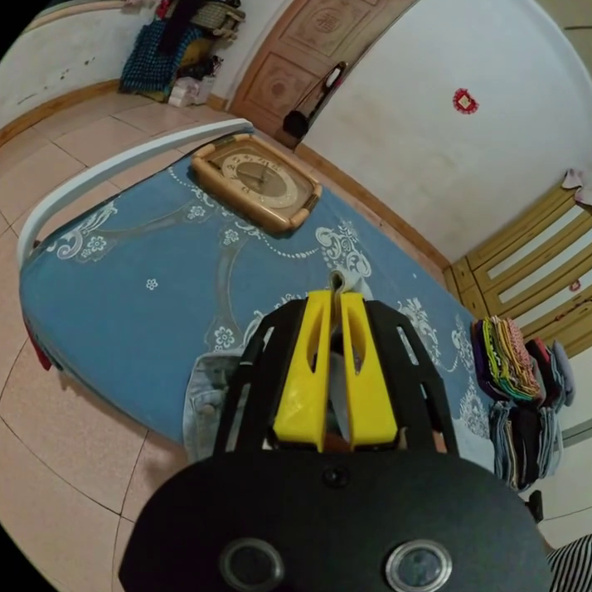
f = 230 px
3D distance between the spot at (x=378, y=163) and the spot at (x=190, y=321) (m) = 2.89
the spot at (x=446, y=189) depth estimate (m) = 2.37
spatial distance the spot at (x=488, y=332) to the spot at (x=446, y=189) (m) = 2.22
the spot at (x=378, y=163) camera depth (m) = 2.48
the spot at (x=522, y=270) distance from lens (m) = 1.84
the spot at (x=488, y=332) observed depth (m) = 1.04
far object the spot at (x=190, y=321) vs the spot at (x=320, y=245) = spot at (x=320, y=245)
